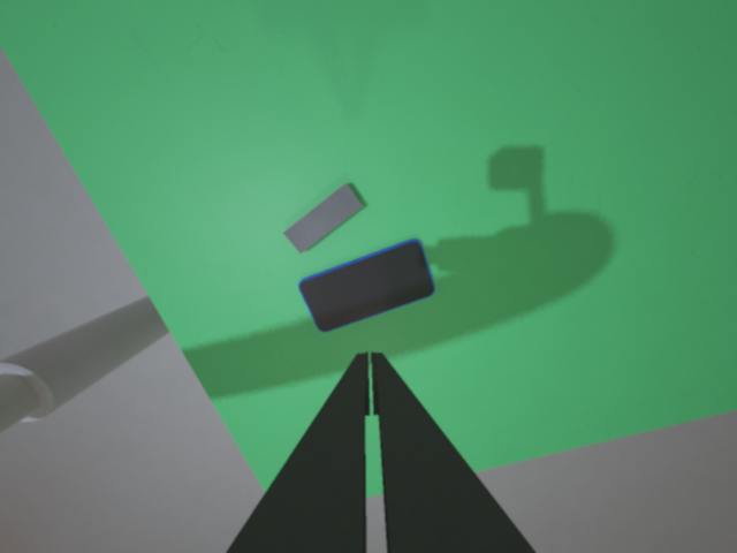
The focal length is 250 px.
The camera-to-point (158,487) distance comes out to 57.7 in.
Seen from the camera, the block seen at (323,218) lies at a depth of 10.7 in.
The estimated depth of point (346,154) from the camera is 10.5 in.
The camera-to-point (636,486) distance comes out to 60.5 in.
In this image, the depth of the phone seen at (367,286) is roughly 11.8 in.
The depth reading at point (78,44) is 9.3 in.
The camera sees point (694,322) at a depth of 13.1 in.
